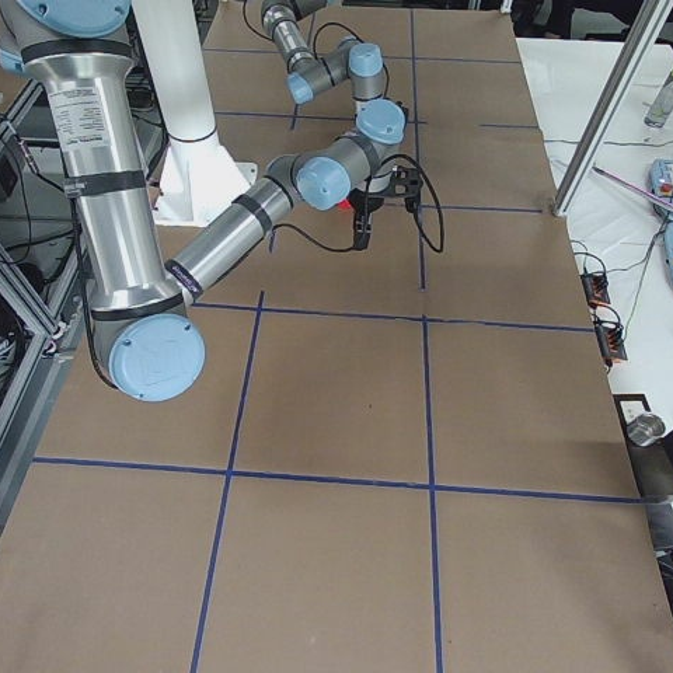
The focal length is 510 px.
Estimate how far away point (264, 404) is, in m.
1.113
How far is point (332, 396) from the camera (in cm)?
112.1
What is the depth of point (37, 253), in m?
2.300
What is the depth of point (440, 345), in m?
1.194
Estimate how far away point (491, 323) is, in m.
1.234
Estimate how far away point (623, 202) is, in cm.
162.8
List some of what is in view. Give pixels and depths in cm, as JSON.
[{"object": "plastic bottle", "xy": [662, 110], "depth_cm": 181.2}, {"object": "aluminium frame post", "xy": [624, 84], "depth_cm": 111.5}, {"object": "metal cup", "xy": [644, 431], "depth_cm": 108.6}]
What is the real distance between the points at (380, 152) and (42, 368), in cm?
185.9
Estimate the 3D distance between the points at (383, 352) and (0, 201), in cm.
230.1
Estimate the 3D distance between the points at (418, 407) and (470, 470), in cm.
16.5
